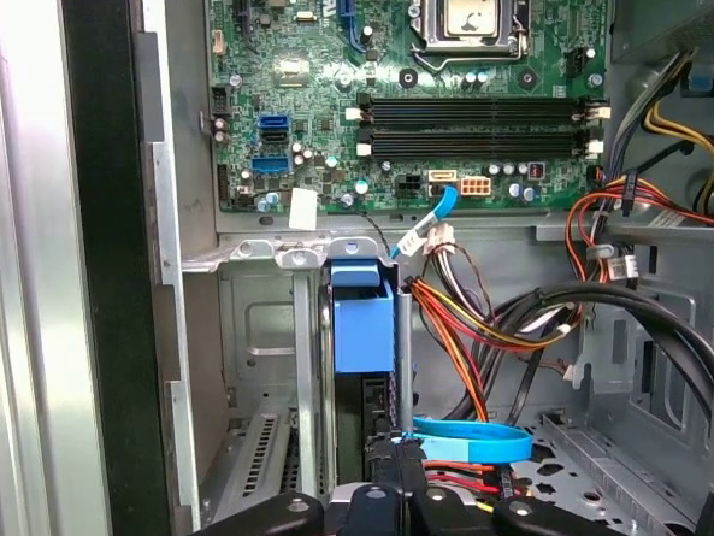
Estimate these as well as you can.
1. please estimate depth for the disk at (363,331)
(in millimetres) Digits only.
171
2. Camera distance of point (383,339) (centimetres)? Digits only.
17.2
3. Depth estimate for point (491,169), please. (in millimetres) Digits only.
304
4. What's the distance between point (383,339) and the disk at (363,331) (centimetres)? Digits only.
0.8
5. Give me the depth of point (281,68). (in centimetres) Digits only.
29.7
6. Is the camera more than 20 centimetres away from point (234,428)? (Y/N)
Y
